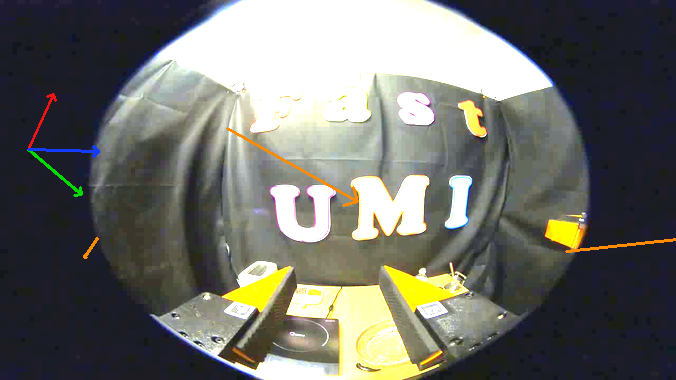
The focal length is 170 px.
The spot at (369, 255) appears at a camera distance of 705 millimetres.
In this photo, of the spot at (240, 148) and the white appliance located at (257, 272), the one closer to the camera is the white appliance located at (257, 272).
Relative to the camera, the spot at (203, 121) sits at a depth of 599 millimetres.
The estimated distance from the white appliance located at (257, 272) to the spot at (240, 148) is 706 millimetres.
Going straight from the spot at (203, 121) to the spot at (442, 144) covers 1214 millimetres.
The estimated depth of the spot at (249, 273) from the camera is 597 millimetres.
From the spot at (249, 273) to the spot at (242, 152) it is 675 millimetres.
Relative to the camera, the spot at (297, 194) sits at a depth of 719 millimetres.
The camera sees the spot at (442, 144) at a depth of 653 millimetres.
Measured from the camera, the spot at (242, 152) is 757 millimetres away.
